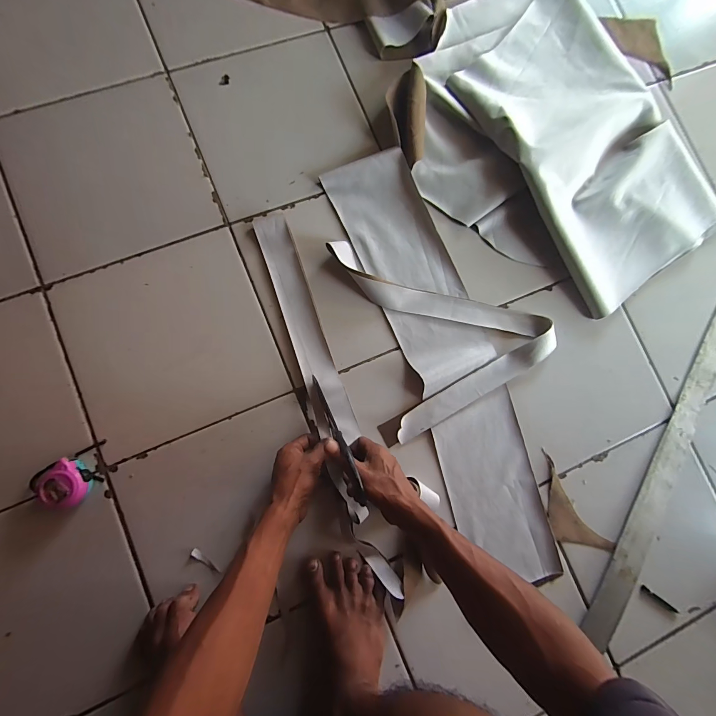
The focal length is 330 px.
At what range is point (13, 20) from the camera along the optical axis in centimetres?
54.5

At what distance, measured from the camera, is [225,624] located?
323 mm

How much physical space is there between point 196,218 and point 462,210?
17.89 inches

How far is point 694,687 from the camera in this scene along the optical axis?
513 millimetres

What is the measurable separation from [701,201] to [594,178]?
0.674 ft

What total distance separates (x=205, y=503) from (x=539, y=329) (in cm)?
60.6

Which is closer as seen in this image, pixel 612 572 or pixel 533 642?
pixel 533 642

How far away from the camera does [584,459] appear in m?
0.56

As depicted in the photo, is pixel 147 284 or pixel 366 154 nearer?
pixel 147 284

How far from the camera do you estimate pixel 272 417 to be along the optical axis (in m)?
0.52

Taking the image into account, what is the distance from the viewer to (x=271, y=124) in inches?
22.43

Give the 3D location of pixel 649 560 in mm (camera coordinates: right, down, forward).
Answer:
(467, 324, 527)

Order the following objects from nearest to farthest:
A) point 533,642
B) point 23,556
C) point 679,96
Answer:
point 533,642, point 23,556, point 679,96

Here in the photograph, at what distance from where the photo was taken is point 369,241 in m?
0.57

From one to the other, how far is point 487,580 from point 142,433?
50.3 centimetres

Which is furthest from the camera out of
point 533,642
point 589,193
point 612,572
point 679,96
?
point 679,96

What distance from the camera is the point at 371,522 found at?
521 millimetres

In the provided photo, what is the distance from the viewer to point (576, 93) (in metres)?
0.61

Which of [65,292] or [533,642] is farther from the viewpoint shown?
[65,292]

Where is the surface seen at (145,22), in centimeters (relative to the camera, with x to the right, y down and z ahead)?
(-36.5, -57.5, 56.4)

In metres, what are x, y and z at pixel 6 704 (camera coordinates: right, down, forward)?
(-0.476, 0.469, 0.446)

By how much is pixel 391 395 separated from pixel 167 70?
2.218ft

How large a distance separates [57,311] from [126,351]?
12.4cm
